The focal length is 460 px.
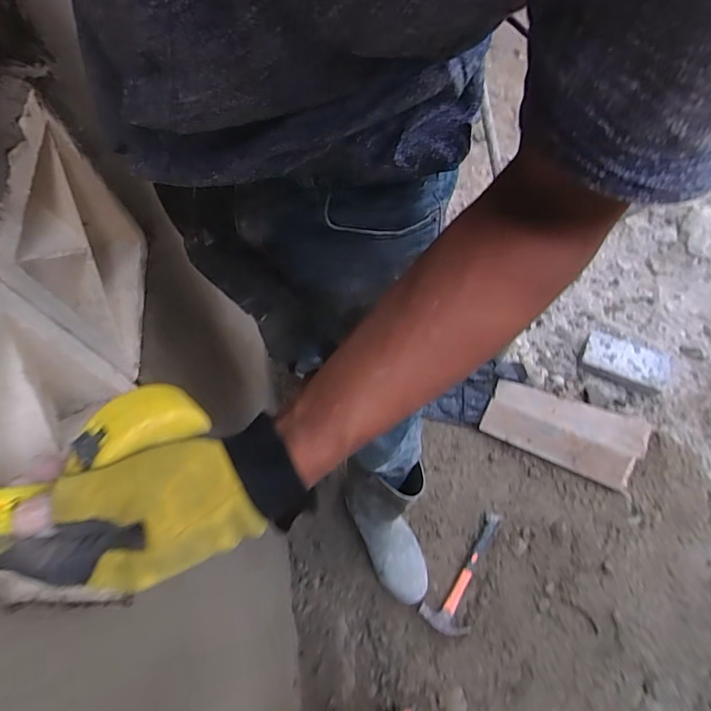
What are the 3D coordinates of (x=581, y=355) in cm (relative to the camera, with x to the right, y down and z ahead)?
(57.5, 0.1, 118.0)

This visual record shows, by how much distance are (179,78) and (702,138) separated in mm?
257

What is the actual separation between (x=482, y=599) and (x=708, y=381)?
773mm

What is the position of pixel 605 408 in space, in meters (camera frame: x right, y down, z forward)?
(0.591, 0.126, 1.094)

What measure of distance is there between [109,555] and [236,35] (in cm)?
27.2

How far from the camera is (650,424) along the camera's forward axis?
1.10 meters

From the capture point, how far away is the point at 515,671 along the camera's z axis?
2.985 feet

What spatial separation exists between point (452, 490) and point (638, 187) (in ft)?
3.21

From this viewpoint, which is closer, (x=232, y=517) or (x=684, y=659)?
(x=232, y=517)

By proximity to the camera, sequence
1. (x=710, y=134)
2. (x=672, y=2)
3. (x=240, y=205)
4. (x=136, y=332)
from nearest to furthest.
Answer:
1. (x=672, y=2)
2. (x=710, y=134)
3. (x=240, y=205)
4. (x=136, y=332)

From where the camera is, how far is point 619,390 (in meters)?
1.16

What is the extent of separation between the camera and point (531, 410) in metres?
1.13

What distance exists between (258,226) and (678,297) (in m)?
1.28

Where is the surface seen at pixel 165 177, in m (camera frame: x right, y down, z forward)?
(-0.135, -0.126, 0.329)

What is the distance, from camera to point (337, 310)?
0.47 m

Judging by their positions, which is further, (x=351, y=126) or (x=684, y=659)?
(x=684, y=659)

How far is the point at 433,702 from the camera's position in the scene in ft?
2.89

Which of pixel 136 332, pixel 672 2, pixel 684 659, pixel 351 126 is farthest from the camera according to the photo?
pixel 684 659

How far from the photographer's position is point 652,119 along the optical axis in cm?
18.5

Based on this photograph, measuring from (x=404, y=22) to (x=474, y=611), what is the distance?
1.04 meters

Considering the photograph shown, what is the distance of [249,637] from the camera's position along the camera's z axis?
2.206 ft

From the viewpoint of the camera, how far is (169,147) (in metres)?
0.32

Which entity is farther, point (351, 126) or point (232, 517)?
point (351, 126)
